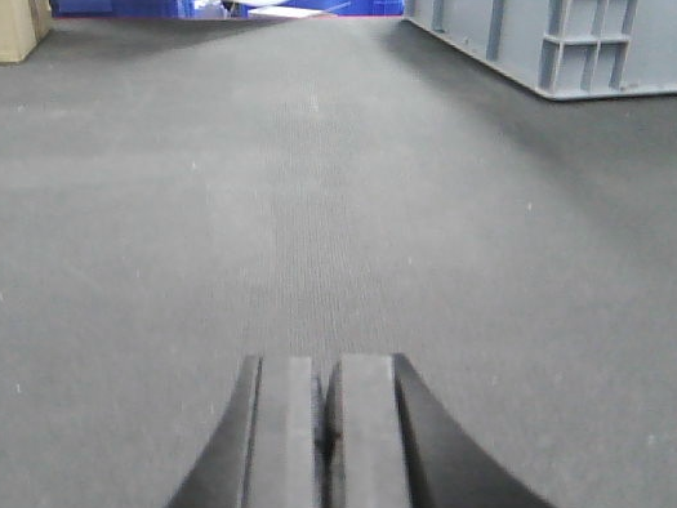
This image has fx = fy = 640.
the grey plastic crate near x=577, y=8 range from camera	71.2 cm
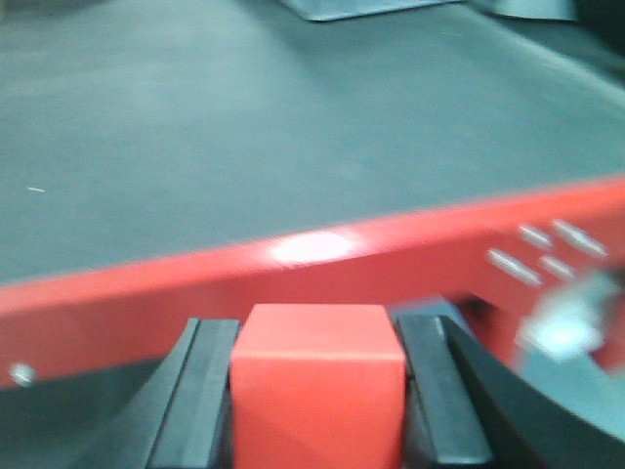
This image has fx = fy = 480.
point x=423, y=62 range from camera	77.3 cm
